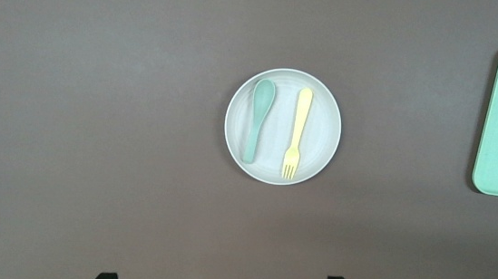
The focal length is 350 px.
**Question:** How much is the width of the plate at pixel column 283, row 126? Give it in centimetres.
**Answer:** That'd be about 20.5 cm.

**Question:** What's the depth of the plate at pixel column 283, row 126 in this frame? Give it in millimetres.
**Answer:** Close to 627 mm.

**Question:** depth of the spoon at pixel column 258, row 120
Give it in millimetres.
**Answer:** Looks like 614 mm.

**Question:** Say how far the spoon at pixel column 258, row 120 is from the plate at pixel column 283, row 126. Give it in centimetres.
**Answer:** approx 4.9 cm

